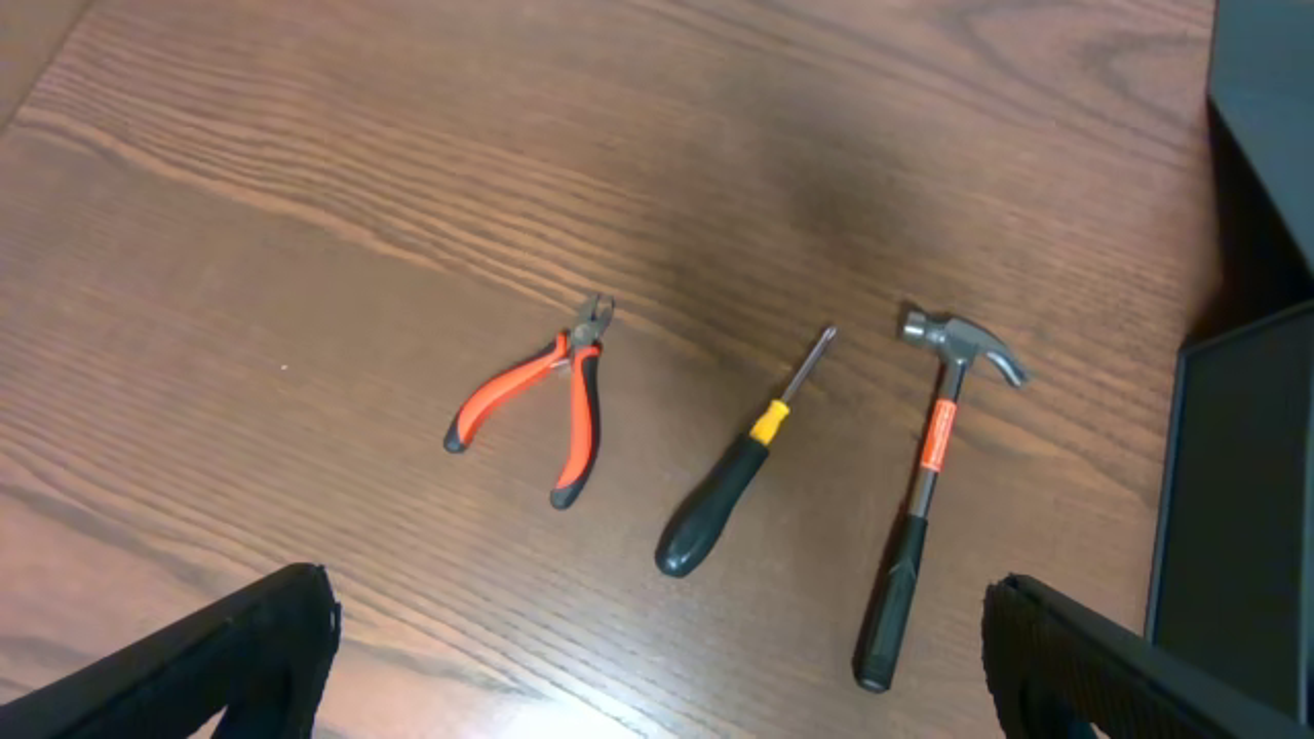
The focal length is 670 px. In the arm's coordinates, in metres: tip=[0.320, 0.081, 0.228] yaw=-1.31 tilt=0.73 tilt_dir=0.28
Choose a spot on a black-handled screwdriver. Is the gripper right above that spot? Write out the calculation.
Black-handled screwdriver: at (690, 534)
Where the gripper would land: (668, 571)
Gap right in the image ≈ 0.011 m
Gap up in the image ≈ 0.018 m
Image right, in the arm's axes = (cos(yaw), sin(yaw)) = (cos(-1.31), sin(-1.31)) = (0.258, -0.966)
Image up, in the arm's axes = (-sin(yaw), cos(yaw)) = (0.966, 0.258)
Move = gap right × image right + gap up × image up = 0.011 × (0.258, -0.966) + 0.018 × (0.966, 0.258) = (0.020, -0.006) m
New position = tip + move = (0.320, 0.081) + (0.020, -0.006) = (0.340, 0.075) m
Length of the move = √(0.020² + (-0.006)²) = 0.021 m
Lined up (within 0.02 m)? 0.021 ≥ 0.02, so no
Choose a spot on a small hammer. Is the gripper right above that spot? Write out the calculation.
Small hammer: at (955, 337)
Where the gripper would land: (668, 571)
Gap right in the image ≈ 0.147 m
Gap up in the image ≈ 0.115 m
Image right, in the arm's axes = (cos(yaw), sin(yaw)) = (cos(-1.31), sin(-1.31)) = (0.258, -0.966)
Image up, in the arm's axes = (-sin(yaw), cos(yaw)) = (0.966, 0.258)
Move = gap right × image right + gap up × image up = 0.147 × (0.258, -0.966) + 0.115 × (0.966, 0.258) = (0.149, -0.112) m
New position = tip + move = (0.320, 0.081) + (0.149, -0.112) = (0.469, -0.031) m
Length of the move = √(0.149² + (-0.112)²) = 0.186 m
Lined up (within 0.02 m)? 0.186 ≥ 0.02, so no
